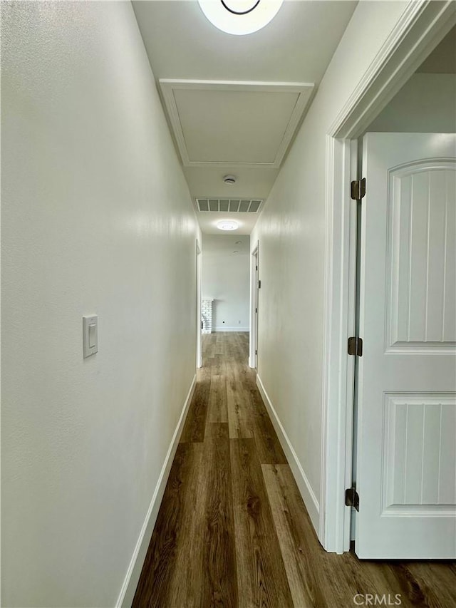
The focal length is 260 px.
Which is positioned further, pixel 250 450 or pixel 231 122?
pixel 250 450

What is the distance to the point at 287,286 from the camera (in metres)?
2.18

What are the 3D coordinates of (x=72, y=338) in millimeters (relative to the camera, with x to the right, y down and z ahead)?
(-393, 86, 664)

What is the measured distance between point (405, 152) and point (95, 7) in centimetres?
131

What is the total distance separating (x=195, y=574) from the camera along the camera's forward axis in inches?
47.3

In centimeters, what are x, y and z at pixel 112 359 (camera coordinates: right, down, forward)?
(-40, 19, 91)

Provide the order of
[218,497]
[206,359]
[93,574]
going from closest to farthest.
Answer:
[93,574] < [218,497] < [206,359]

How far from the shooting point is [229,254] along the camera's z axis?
852cm

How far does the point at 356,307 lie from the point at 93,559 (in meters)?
1.38

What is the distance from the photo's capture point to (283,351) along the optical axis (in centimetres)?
229

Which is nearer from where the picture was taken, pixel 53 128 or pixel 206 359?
pixel 53 128

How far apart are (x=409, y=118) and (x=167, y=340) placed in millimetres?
1877

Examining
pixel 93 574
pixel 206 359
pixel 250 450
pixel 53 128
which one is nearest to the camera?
pixel 53 128

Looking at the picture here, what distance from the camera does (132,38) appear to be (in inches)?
42.3

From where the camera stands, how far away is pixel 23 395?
498 mm

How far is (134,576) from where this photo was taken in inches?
43.1

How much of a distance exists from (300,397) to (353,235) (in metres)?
1.09

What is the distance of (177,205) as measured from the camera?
7.11 feet

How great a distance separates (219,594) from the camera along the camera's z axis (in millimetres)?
1128

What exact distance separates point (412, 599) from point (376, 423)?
0.72 meters

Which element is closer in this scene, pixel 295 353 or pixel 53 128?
pixel 53 128

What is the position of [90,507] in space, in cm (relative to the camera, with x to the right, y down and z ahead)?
(-40, 58, 75)

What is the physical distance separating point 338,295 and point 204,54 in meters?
1.35
